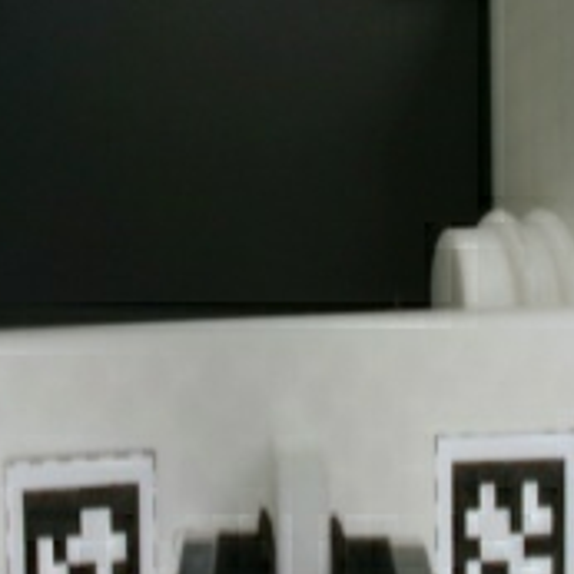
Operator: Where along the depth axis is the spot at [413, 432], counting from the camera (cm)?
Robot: ~10.9 cm
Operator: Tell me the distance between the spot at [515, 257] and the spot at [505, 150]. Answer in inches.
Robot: ~1.5 in
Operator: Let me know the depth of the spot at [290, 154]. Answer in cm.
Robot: ~14.9 cm
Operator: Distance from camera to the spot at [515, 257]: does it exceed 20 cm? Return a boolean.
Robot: false
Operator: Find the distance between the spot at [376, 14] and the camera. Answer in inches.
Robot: ~6.0 in
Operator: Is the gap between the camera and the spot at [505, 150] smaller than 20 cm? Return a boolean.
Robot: true
